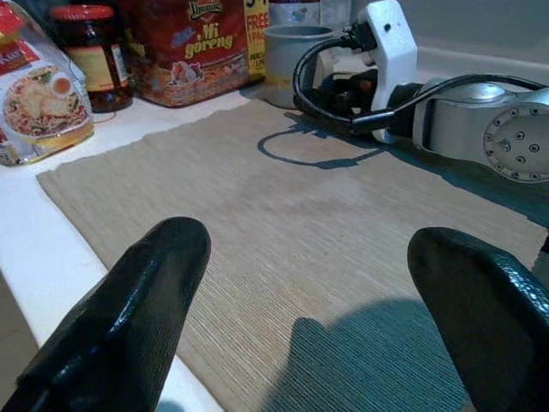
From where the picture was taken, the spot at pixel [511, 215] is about 9.5 in away.
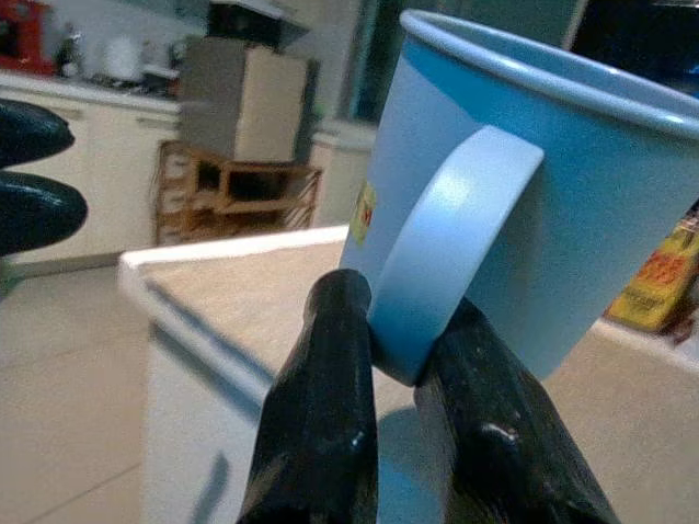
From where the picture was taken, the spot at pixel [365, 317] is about 3.0 in away.
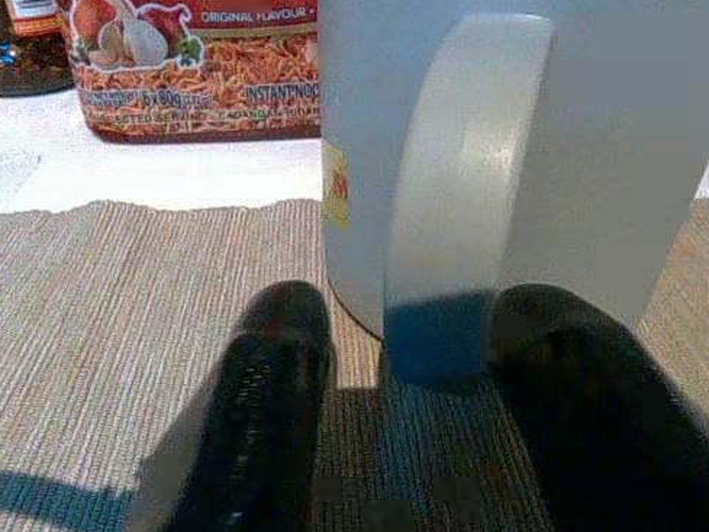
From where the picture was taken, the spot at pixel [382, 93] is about 3.6 in away.
